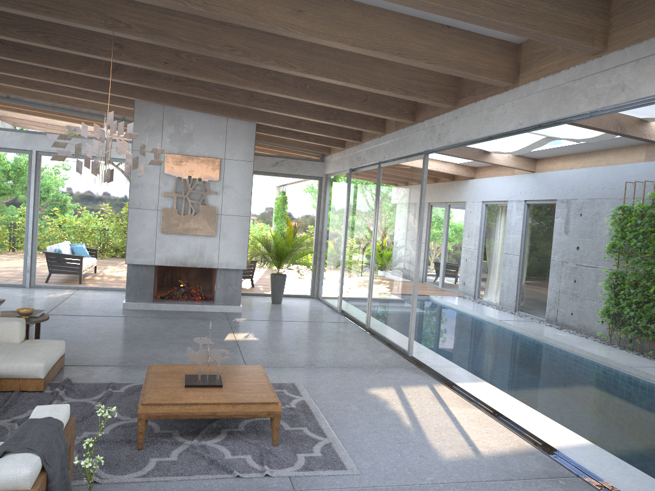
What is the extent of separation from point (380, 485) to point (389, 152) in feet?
18.3

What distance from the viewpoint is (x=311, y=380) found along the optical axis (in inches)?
244

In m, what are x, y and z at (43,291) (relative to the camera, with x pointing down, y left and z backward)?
(0.88, 5.38, -10.76)

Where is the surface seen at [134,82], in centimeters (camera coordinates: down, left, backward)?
(-223, 263, -774)

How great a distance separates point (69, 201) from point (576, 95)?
9.84 metres

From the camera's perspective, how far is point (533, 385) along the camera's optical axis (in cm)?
688

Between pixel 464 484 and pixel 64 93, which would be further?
pixel 64 93

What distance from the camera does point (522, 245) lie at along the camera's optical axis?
40.8 feet

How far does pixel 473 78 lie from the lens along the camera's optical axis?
5.23 metres

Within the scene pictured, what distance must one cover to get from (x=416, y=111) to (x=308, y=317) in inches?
169

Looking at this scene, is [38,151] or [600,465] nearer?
[600,465]

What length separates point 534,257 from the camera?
12.1 meters

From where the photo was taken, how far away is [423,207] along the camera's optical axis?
7553 millimetres

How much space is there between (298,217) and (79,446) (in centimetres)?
866

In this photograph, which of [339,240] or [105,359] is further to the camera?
[339,240]

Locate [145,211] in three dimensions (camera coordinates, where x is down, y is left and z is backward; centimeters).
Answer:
(-57, 307, -958)

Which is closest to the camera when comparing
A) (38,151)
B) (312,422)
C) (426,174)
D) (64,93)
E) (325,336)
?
(312,422)

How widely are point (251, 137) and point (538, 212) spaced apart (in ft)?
20.6

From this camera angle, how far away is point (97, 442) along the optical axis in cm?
416

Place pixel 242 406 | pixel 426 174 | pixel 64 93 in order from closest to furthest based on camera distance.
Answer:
pixel 242 406 < pixel 426 174 < pixel 64 93

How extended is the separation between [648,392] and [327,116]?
18.4 ft

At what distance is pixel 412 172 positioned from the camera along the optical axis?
7.92 metres

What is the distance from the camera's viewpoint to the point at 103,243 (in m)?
11.5
